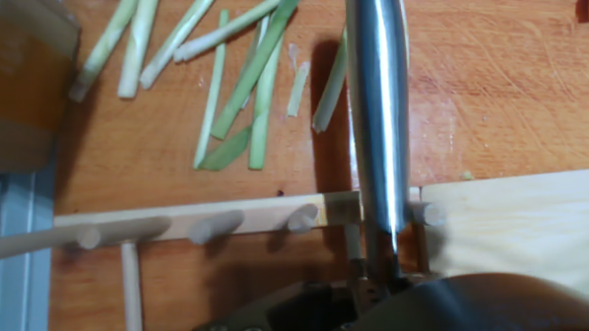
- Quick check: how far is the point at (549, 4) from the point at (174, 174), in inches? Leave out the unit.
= 10.2
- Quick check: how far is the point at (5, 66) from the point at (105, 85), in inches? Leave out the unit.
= 2.6
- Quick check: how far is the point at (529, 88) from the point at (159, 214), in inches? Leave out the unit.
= 9.4
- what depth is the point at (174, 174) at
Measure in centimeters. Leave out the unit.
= 27.8
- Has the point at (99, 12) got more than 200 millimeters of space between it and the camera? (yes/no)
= yes
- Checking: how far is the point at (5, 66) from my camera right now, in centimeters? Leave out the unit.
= 22.1
